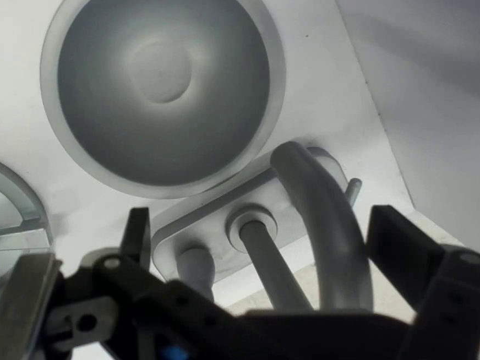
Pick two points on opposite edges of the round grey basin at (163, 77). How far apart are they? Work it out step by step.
Real span ~ 16.4 cm
Edge pixels: (42, 90), (283, 90)
Span in pixels = 283 - 42 = 241 px
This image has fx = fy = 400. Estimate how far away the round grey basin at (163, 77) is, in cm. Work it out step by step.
Distance = focal length * real span / span in pixels = 400 * 16.4 / 241 = 27.2 cm
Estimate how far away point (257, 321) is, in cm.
9.1
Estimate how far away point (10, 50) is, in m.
0.268
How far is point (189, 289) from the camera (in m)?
0.095
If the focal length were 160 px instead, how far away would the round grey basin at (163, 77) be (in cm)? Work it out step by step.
Distance = focal length * real span / span in pixels = 160 * 16.4 / 241 = 10.9 cm
